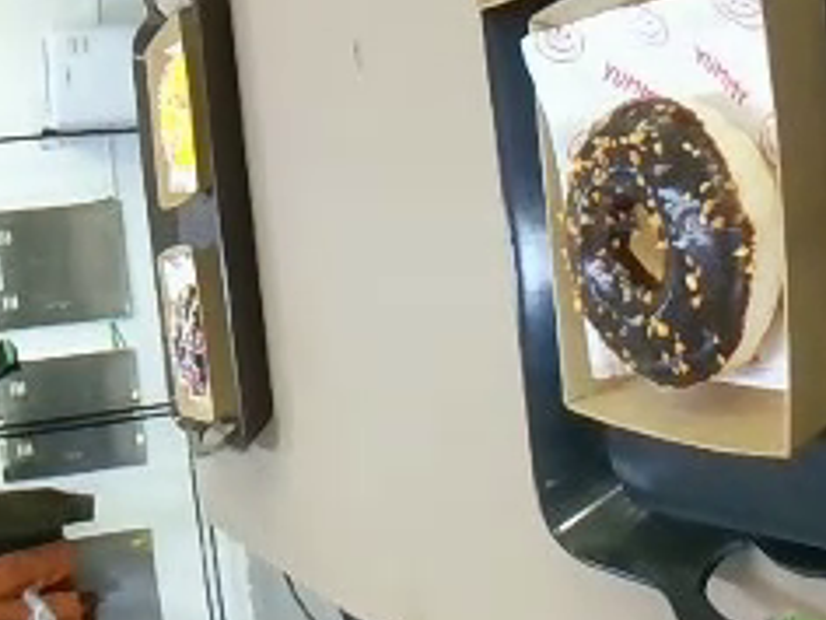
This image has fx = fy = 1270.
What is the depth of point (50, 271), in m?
4.295
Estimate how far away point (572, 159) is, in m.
0.435
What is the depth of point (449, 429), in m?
0.661
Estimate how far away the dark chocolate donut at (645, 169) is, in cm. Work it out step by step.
Real size ≈ 8.9 cm
Opposite edges: (661, 99), (661, 383)
Apparent size = 383 - 99 = 284 px
Distance = focal length · real size / apparent size = 1270 · 8.9 / 284 = 39.8 cm
